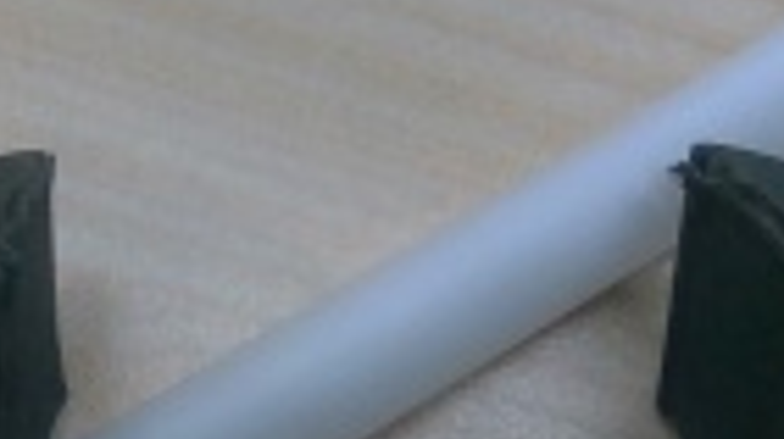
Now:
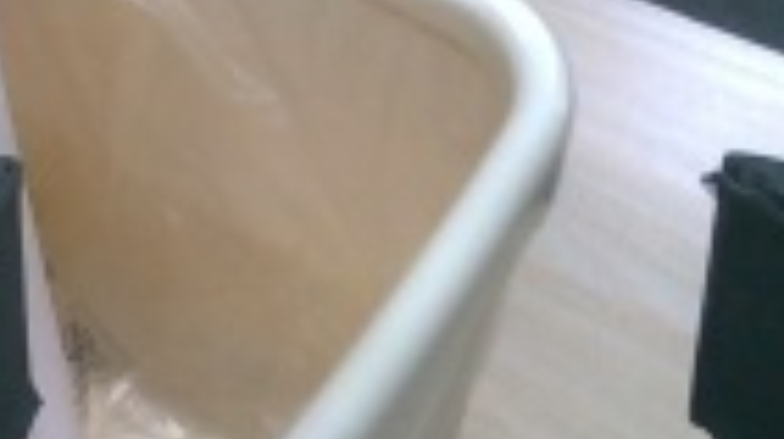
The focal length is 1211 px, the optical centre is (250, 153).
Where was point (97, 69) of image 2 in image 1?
out of view
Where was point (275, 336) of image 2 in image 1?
out of view
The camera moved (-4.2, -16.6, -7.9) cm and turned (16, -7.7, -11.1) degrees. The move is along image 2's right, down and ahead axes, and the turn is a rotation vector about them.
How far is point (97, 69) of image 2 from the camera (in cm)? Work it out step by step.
Match in image 1: out of view, so can't triangulate
Depth by eye ≈ 26.9 cm
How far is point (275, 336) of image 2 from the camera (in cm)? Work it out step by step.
Match in image 1: out of view, so can't triangulate
Depth by eye ≈ 29.5 cm
